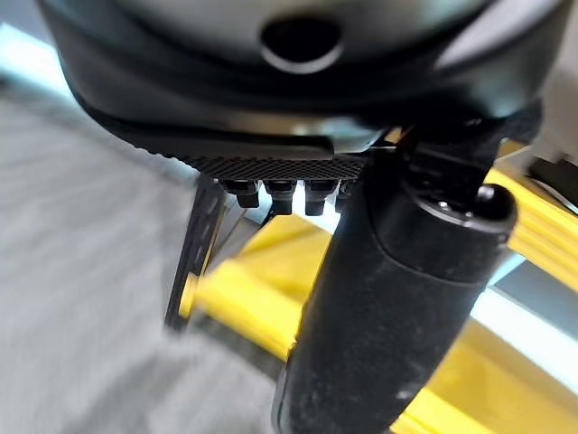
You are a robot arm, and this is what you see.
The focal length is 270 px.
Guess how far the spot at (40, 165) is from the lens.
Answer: approx. 0.823m
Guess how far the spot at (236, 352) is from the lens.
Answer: approx. 0.656m
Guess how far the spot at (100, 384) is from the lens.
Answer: approx. 0.508m
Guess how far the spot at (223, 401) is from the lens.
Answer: approx. 0.575m
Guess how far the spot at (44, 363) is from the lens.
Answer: approx. 0.495m
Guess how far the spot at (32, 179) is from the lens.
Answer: approx. 0.786m
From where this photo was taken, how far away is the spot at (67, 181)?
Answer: approx. 0.821m
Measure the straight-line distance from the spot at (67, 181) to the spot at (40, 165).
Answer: approx. 0.102m
